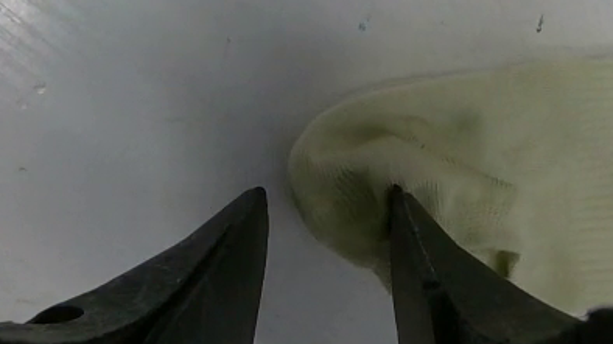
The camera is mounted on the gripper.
1. depth from camera for the cream sock located at (601, 181)
A: 17 cm B: 26 cm
A: 17 cm
2. What left-right shift would put the TCP in line with the cream sock located at (601, 181)?
A: right: 8 cm B: left: 8 cm
A: right: 8 cm
